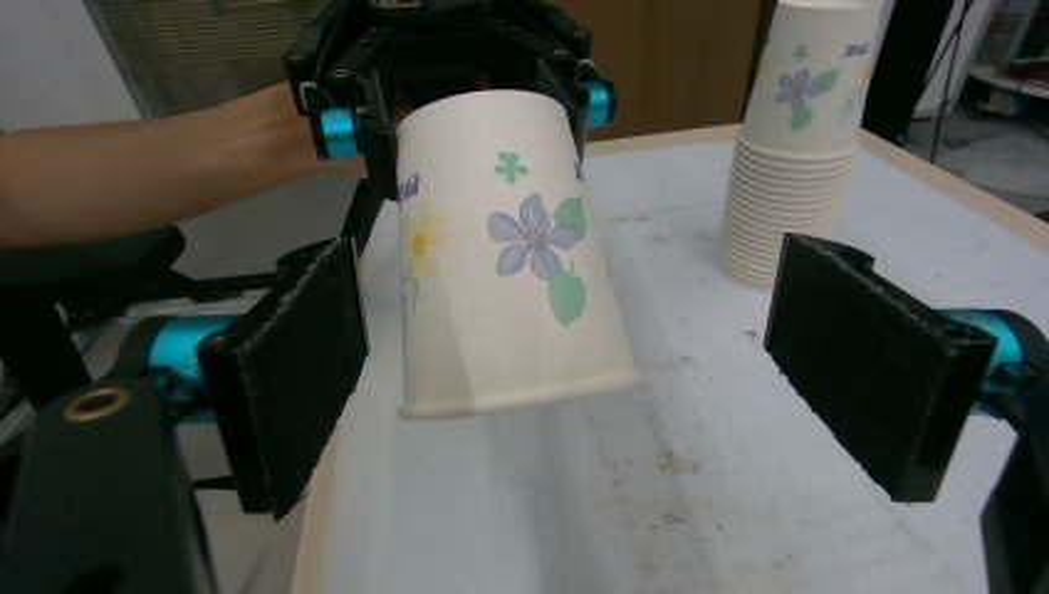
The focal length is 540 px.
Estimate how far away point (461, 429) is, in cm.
30.1
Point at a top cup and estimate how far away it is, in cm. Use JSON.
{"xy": [802, 117], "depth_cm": 32.2}
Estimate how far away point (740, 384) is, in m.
0.309
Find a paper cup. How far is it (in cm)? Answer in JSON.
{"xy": [515, 332], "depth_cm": 13.1}
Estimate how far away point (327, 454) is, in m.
0.296
